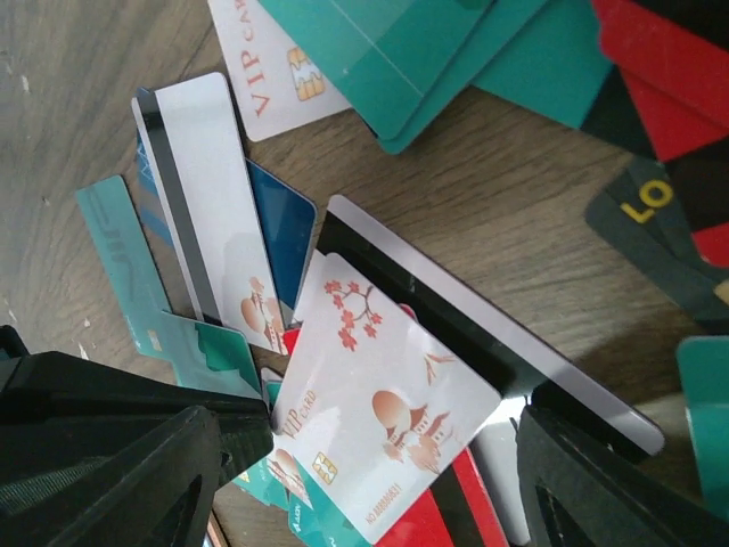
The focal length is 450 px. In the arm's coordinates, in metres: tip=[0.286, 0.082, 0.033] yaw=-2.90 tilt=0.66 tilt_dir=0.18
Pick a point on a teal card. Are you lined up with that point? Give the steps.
Teal card: pixel (702, 356)
Spot straight below the gripper: (419, 388)
Error right in the image: about 0.050 m
Error up in the image: about 0.029 m
Image right, in the arm's axes = (cos(yaw), sin(yaw)) = (cos(-2.90), sin(-2.90)) = (-0.971, -0.239)
Image up, in the arm's axes = (-sin(yaw), cos(yaw)) = (0.239, -0.971)
Move = error right * image right + error up * image up = 0.050 * (-0.971, -0.239) + 0.029 * (0.239, -0.971) = (-0.042, -0.040) m
Goal = tip + move = (0.286, 0.082) + (-0.042, -0.040) = (0.244, 0.042) m
Distance to move = sqrt((-0.042)^2 + (-0.040)^2) = 0.058 m
Lined up (within 0.02 m)? 0.058 >= 0.02, so no
